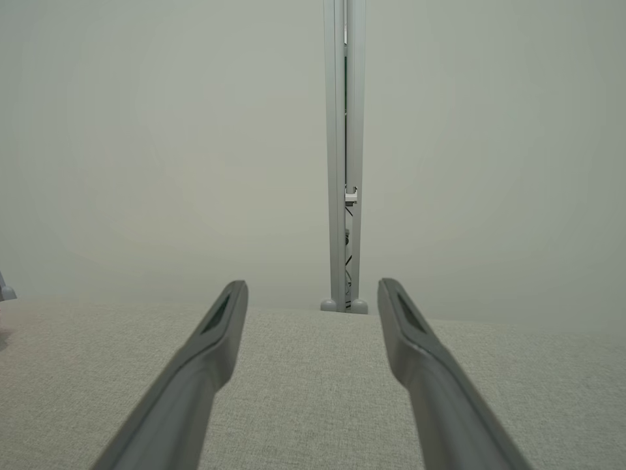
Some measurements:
### the spot at [491, 25] vs the spot at [557, 317], which is further away
spot at [557, 317]

### How far are the spot at [343, 454] and the spot at [23, 301] from each other? Give it in inches. Leave out the unit.
24.4

### The spot at [550, 19] and the spot at [343, 454]: which of them is farther from the lens?
spot at [550, 19]

### Between the spot at [23, 301] and the spot at [514, 371], what's closest to the camera?
spot at [514, 371]

### Find the depth of the spot at [230, 93]. Give it in inches. Leave out the unit.
26.5

